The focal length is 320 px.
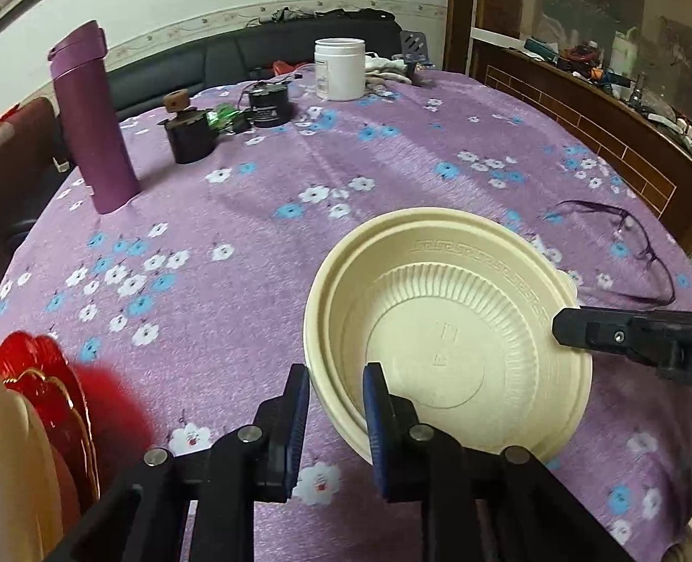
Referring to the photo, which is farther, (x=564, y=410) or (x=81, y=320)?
(x=81, y=320)

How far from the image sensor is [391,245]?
163 millimetres

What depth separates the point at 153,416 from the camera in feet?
0.493

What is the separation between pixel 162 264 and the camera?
230mm

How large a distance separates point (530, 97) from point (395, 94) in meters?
0.853

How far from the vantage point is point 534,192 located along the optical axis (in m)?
0.305

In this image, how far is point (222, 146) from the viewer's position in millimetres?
360

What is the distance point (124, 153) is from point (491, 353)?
1.285ft

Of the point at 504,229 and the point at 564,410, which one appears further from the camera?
the point at 504,229

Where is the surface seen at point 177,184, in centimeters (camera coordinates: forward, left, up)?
(30.7, 18.9, 11.0)

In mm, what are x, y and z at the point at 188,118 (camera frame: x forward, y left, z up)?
(318, 194, 204)

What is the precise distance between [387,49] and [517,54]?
64.7 centimetres

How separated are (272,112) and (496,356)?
15.91 inches

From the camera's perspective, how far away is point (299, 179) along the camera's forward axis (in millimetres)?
299

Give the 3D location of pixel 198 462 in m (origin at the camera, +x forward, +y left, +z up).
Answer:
(0.066, 0.039, -0.048)

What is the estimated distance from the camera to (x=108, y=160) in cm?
24.9

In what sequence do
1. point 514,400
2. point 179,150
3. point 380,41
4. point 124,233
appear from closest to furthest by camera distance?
point 514,400
point 124,233
point 179,150
point 380,41

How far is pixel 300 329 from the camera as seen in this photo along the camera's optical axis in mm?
194

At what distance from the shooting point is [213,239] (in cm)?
24.8

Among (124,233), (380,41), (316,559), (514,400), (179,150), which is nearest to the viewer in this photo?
(316,559)

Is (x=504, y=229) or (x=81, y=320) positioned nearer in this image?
(x=504, y=229)

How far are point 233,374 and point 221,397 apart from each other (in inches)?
0.63

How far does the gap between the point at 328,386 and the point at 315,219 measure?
0.578ft
